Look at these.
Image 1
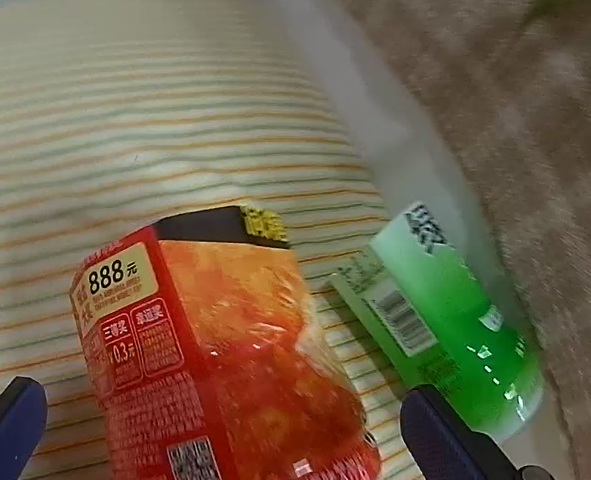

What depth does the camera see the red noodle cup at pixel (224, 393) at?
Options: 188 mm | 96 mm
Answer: 96 mm
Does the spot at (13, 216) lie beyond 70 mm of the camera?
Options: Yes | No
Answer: Yes
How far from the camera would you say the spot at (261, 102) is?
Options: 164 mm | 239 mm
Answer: 239 mm
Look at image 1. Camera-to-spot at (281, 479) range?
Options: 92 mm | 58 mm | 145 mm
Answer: 92 mm
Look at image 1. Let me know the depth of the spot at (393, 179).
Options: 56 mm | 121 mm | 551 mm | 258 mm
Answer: 258 mm
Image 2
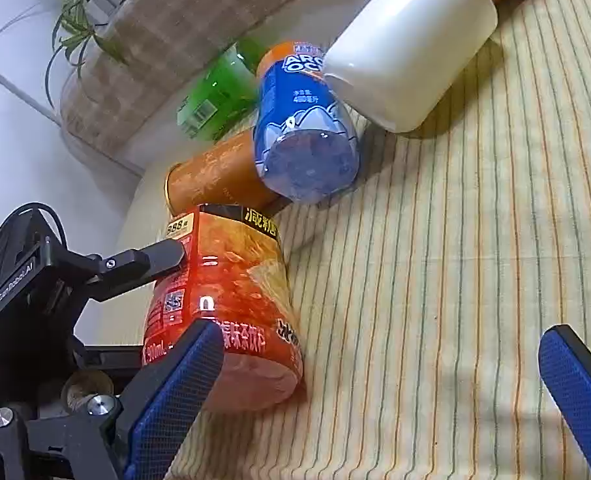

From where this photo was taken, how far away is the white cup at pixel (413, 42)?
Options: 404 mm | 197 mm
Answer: 197 mm
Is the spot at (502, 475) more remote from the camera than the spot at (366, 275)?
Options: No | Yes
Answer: No
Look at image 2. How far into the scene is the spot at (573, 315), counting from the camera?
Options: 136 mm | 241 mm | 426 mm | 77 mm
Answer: 136 mm
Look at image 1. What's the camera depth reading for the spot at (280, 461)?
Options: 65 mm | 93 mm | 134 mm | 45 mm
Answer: 93 mm
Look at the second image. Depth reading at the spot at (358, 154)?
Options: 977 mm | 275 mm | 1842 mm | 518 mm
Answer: 275 mm
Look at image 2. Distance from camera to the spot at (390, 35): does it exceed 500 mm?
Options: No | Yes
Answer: No
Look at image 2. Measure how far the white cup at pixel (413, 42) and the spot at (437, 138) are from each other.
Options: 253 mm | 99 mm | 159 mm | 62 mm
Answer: 62 mm
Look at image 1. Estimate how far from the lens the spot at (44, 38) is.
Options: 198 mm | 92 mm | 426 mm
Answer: 198 mm
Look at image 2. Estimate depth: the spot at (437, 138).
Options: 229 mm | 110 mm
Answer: 229 mm
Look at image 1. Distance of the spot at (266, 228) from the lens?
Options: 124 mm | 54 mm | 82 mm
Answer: 124 mm
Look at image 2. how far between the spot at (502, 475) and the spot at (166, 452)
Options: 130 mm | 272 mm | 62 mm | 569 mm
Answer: 130 mm
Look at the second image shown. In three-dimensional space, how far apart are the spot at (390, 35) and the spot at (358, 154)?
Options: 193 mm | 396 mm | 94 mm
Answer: 94 mm
